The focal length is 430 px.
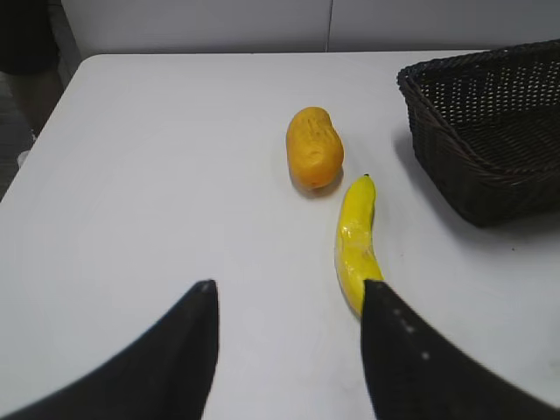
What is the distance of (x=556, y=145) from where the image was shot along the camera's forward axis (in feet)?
1.463

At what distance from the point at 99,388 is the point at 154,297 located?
28.6 cm

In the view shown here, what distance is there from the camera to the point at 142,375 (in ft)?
0.241

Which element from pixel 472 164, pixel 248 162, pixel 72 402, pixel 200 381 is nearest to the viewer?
pixel 72 402

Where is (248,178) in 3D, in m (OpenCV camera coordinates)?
(-0.031, -0.017, 0.433)

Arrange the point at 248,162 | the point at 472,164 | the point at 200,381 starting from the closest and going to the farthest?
the point at 200,381 < the point at 472,164 < the point at 248,162

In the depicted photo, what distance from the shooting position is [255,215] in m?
0.399

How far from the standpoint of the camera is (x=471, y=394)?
0.068 m

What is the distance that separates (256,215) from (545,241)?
251 millimetres

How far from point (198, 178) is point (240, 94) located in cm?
15.6

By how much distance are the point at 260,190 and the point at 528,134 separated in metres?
0.290

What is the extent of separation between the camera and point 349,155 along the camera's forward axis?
457 mm

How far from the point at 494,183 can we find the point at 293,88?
29.3 cm

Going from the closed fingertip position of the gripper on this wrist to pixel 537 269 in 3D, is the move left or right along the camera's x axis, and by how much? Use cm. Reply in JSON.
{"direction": "right", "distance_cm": 20.7}

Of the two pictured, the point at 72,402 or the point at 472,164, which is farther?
the point at 472,164

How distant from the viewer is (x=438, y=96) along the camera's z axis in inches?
17.28

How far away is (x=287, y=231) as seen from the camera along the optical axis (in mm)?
385

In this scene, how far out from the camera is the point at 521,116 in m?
0.477

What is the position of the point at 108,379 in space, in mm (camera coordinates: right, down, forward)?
(-29, 31, 73)

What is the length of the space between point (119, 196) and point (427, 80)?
32.2 centimetres

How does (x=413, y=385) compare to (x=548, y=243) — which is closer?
(x=413, y=385)

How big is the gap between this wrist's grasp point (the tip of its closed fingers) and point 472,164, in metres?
0.259

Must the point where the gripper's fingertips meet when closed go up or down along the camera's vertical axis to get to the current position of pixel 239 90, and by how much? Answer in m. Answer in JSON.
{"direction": "up", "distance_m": 0.165}

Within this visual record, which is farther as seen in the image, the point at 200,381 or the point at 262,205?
the point at 262,205

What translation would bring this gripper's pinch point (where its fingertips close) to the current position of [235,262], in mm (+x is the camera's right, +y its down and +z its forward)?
(-40, 24, 243)

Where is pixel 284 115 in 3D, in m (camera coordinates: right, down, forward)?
(0.006, -0.095, 0.509)

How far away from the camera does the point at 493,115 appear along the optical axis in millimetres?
472
